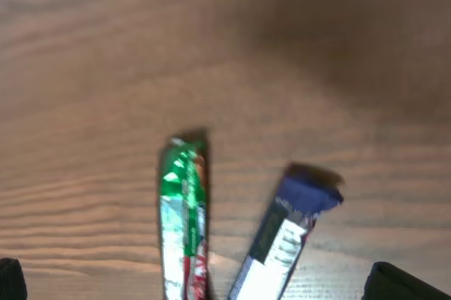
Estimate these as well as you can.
How far must I push the gripper forward so the fingertips line up with the green packet at pixel (182, 175)? Report lengths in metres.
0.133
Which way is the green packet at pixel (182, 175) from the fingertips, left or right, and how far? Report lengths in metres. Count right as positive.
-0.005
